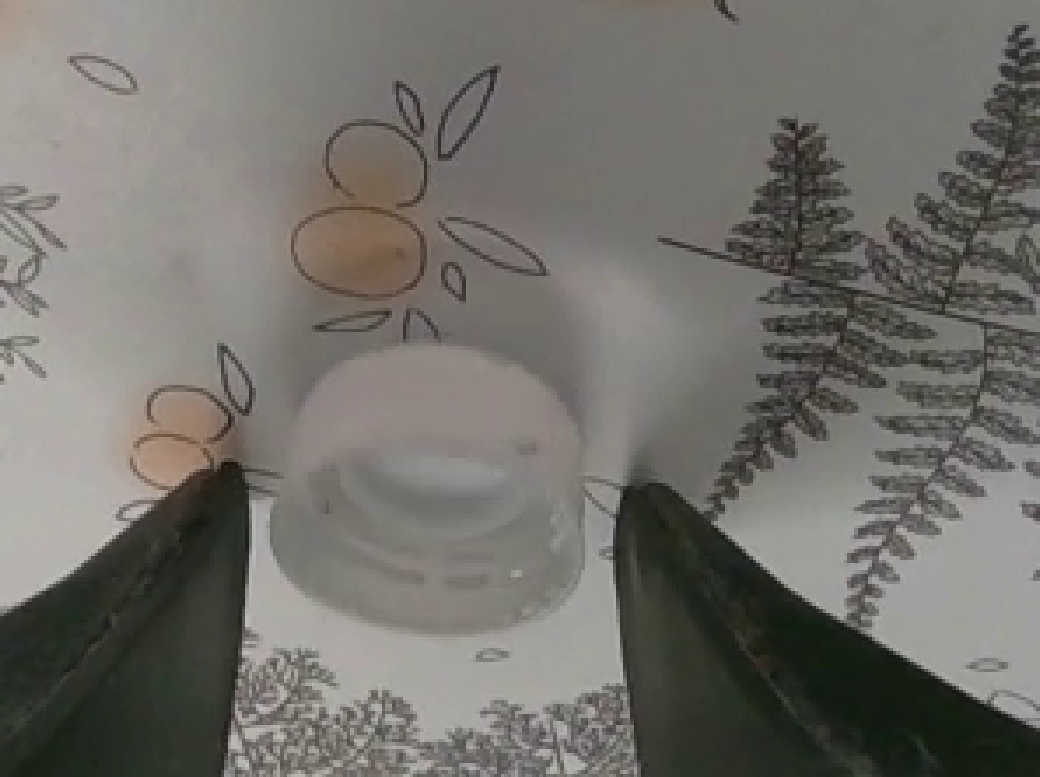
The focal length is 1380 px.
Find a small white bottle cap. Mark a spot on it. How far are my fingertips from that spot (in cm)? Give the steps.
Where the fingertips would meet: at (428, 504), depth ~ 14.9 cm
Small white bottle cap: at (432, 498), depth ~ 14.4 cm
Ahead = object depth - fingertip depth = 14.4 - 14.9 = -0.5 cm
Right of the fingertips ~ 0.0 cm
Down from the fingertips ~ -0.1 cm
Total distance = sqrt(ahead**2 + right**2 + down**2) = sqrt((-0.5)**2 + 0.0**2 + (-0.1)**2) = 0.5 cm
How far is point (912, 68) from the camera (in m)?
0.114
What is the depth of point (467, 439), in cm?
13.9
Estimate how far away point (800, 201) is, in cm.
12.4
